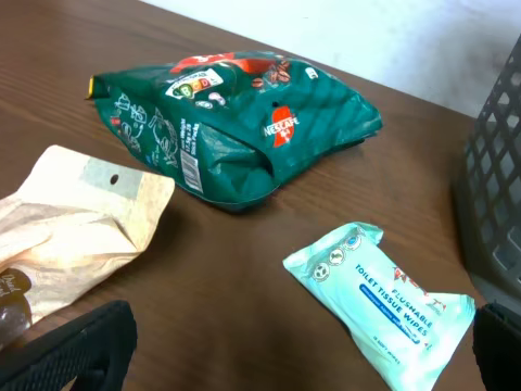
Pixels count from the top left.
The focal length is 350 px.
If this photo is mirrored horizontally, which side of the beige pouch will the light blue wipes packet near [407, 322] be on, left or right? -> Left.
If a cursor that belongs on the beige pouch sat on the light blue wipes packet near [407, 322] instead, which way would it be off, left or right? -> Right.
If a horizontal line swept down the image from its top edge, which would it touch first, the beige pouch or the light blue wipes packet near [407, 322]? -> The beige pouch.
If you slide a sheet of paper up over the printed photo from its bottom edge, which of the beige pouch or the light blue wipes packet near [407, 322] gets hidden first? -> The light blue wipes packet.
